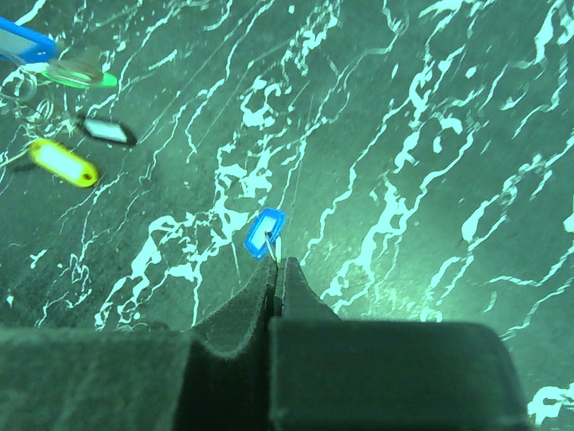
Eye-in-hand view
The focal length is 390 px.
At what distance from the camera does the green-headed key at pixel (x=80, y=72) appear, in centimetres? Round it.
33 centimeters
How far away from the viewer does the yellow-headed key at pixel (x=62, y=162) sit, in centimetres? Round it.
29 centimeters
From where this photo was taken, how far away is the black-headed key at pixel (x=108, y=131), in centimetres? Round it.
31 centimeters
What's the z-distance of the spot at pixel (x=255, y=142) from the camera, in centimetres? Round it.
30 centimeters
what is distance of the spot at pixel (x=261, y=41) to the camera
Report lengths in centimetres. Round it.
32 centimeters
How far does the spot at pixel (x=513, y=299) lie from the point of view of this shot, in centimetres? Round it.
26 centimeters
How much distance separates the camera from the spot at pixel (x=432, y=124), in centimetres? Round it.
29 centimeters
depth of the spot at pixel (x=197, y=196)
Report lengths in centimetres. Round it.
30 centimeters
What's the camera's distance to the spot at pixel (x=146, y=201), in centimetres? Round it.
30 centimeters
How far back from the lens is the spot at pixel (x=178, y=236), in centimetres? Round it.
29 centimeters
